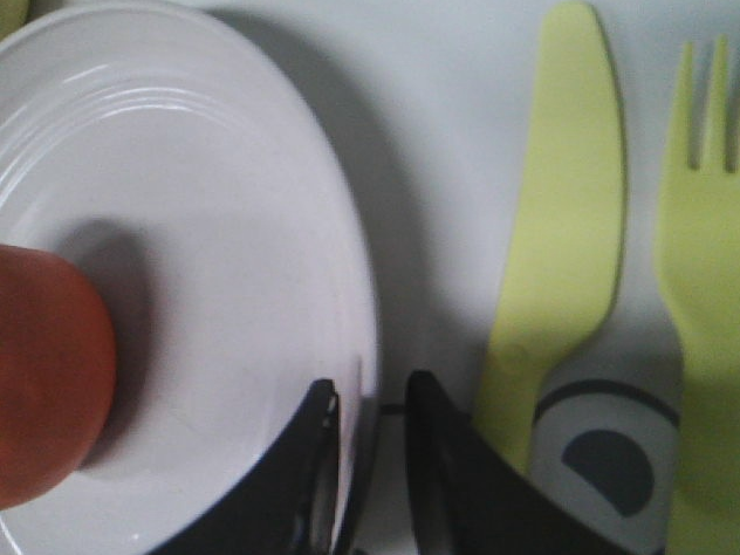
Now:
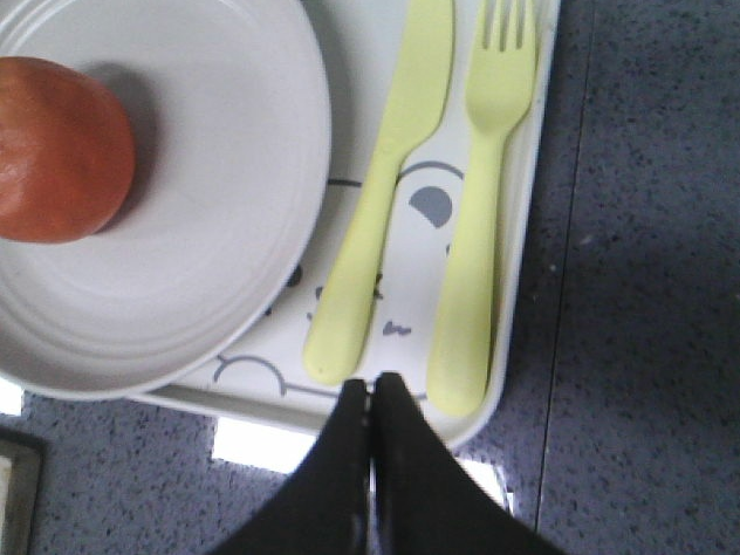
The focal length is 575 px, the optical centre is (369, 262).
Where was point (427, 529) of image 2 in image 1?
on the gripper
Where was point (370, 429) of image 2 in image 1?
on the gripper
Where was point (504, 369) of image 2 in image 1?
out of view
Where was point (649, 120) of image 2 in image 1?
out of view
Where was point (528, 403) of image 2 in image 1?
out of view
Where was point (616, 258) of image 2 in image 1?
out of view
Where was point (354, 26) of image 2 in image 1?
[435, 141]
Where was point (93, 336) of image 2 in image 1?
out of view
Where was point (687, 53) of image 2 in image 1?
out of view
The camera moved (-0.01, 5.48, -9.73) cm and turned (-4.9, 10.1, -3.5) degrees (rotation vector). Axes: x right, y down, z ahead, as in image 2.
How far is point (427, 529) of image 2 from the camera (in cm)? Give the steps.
Same point in image 1: it moves with the camera, so can't triangulate
Depth ≈ 6.5 cm
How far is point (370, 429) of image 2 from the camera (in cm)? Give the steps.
Same point in image 1: it moves with the camera, so can't triangulate
Depth ≈ 9.2 cm
